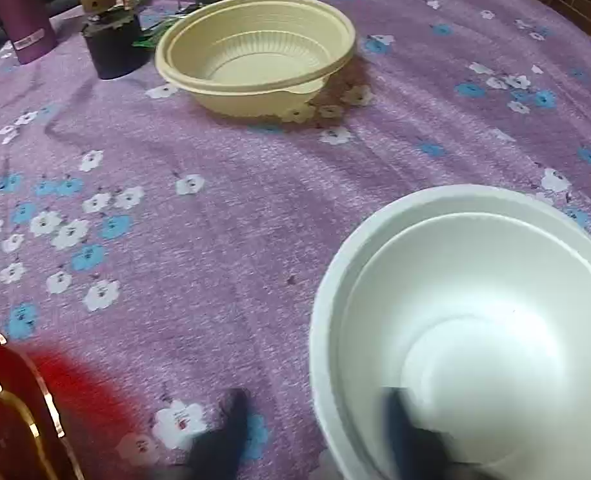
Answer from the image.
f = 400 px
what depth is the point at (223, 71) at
It's 30.6cm away.
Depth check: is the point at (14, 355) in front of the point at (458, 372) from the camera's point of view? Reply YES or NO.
YES
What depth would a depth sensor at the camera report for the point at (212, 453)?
Depth: 8.0cm.
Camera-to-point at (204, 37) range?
29.1cm.
